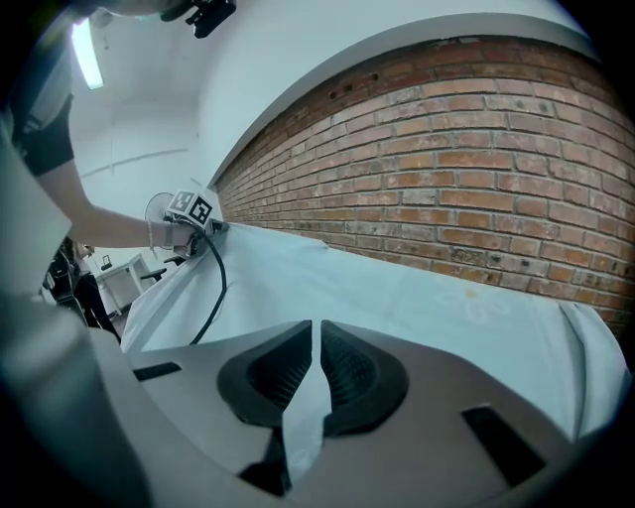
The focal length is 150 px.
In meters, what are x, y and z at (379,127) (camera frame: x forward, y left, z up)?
(0.413, -0.216, 0.427)

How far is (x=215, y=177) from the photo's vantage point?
1558mm

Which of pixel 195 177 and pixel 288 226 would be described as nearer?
pixel 288 226

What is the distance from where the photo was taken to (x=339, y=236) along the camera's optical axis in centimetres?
69.9

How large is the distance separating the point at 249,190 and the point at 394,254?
4.050 feet

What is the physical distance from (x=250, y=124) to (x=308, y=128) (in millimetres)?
370

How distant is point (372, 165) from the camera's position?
0.485m

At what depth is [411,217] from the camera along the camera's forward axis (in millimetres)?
458

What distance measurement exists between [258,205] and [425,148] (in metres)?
1.157

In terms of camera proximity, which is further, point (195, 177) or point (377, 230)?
point (195, 177)

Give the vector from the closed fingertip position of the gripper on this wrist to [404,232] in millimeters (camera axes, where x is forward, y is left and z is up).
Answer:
(384, -318, 115)

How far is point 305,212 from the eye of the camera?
809 mm

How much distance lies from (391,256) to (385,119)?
501 mm

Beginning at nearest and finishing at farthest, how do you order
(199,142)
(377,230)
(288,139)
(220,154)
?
(377,230) → (288,139) → (220,154) → (199,142)

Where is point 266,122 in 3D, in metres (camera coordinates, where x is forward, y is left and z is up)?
(0.687, 0.294, 0.737)

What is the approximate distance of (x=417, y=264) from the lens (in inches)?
19.27

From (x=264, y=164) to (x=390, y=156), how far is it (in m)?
0.843

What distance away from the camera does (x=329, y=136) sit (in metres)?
0.551

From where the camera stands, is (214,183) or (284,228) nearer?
(284,228)

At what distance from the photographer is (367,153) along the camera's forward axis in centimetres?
47.9

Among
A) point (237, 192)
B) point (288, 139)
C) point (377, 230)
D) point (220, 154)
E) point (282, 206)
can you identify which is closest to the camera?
point (377, 230)

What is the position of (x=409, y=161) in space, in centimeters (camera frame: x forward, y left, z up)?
(39.7, -29.6, 28.6)

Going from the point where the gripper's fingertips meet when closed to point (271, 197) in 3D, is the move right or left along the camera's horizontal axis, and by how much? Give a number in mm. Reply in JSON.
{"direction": "left", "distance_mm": 316}

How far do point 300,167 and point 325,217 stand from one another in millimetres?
307

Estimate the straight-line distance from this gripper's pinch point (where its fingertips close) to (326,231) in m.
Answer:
0.655

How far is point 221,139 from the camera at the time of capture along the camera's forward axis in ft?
3.327
